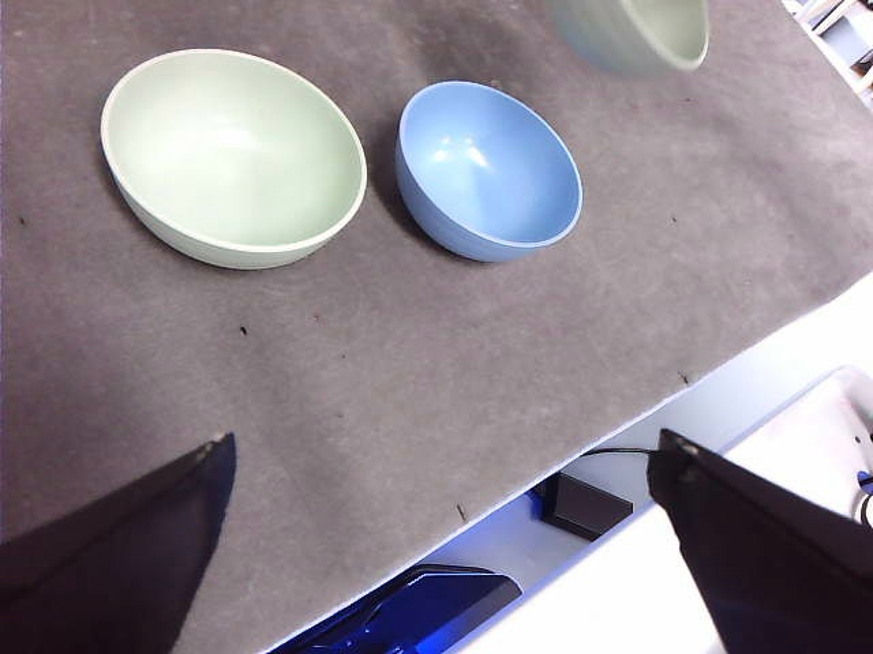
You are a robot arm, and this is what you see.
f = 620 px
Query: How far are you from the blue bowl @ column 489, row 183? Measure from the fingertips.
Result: around 37.2 cm
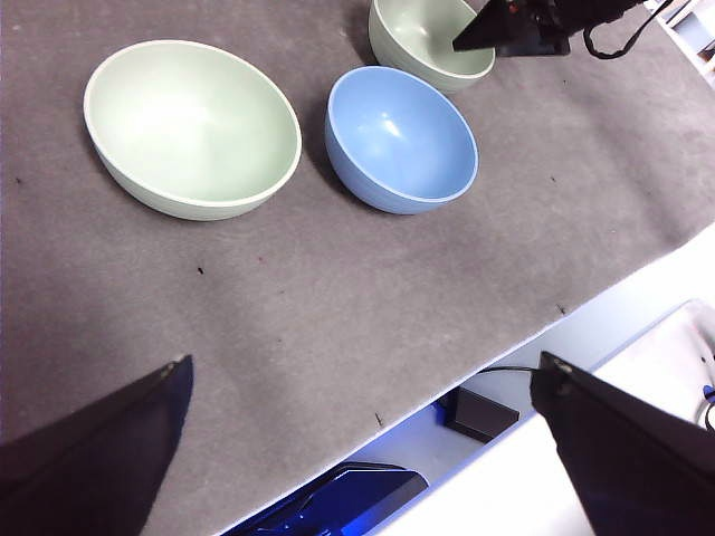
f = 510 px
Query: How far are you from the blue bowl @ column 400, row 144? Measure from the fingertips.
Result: around 37.5 cm
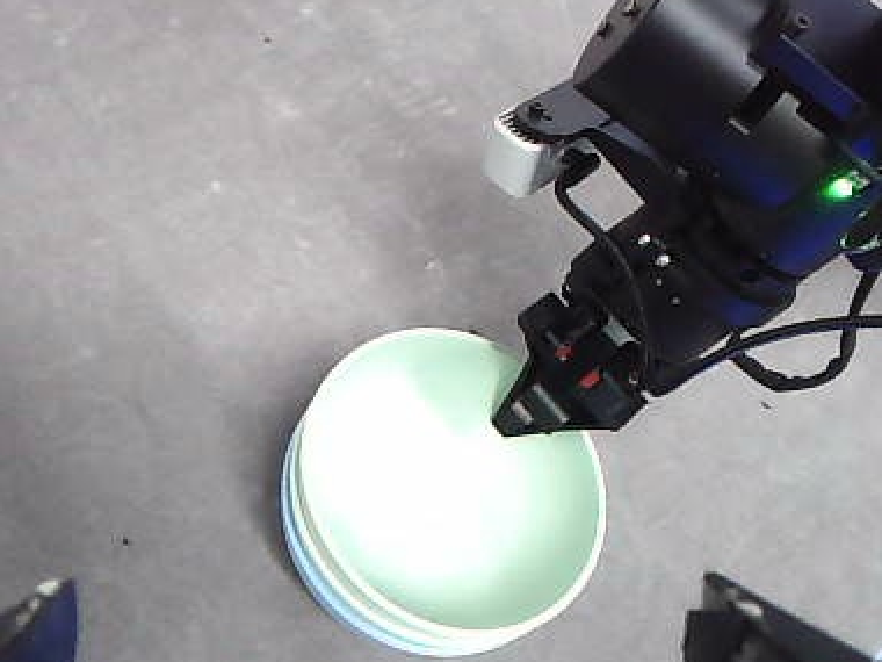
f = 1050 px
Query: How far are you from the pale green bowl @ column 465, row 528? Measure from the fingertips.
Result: around 38.5 cm
